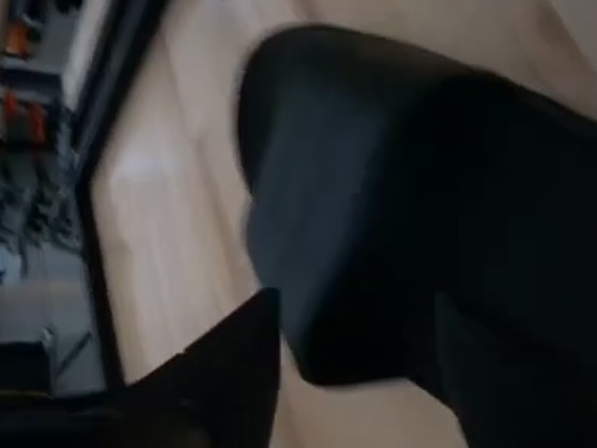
Give me the range from the camera to the spot at pixel [169, 3]. [mm]
393 mm.
What distance is the spot at pixel [571, 14] from the camera at, in mm?
150 mm.
Which is farther out, the spot at pixel [224, 183] or the spot at pixel [476, 237]?
The spot at pixel [224, 183].
How much distance separates the camera from the spot at pixel [180, 365], in mm?
70 mm.
Estimate the true distance between the spot at pixel [476, 237] and the spot at pixel [180, 365]. [mm]
109 mm.
